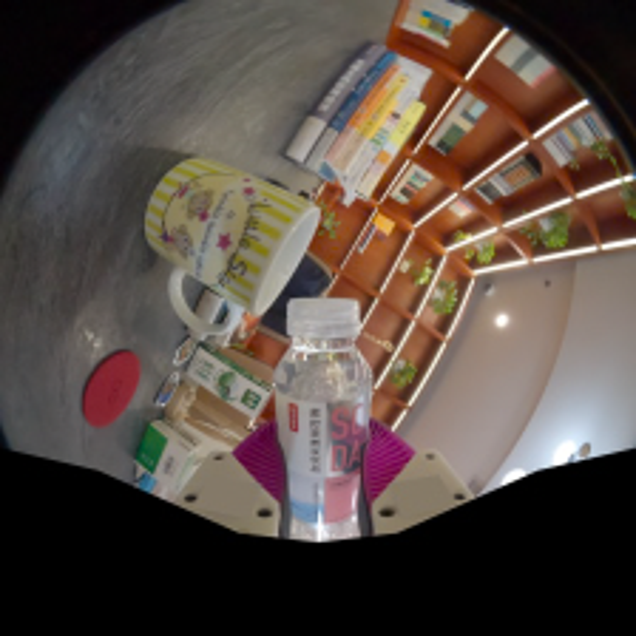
Question: From where this photo was taken, how far away is the large mug at [239, 245]?
Answer: ~11.3 cm.

Question: Checking: how far is the point at [503, 305] from my camera right now?
Answer: ~187.1 cm.

Question: Compute the depth of the point at [486, 197] in camera coordinates.
Answer: ~133.9 cm.

Question: I need to know if the point at [149, 469] is closer than 60 cm to the camera.
Answer: Yes.

Question: If I'm looking through this camera, how far away is the point at [271, 171]?
Answer: ~24.8 cm.

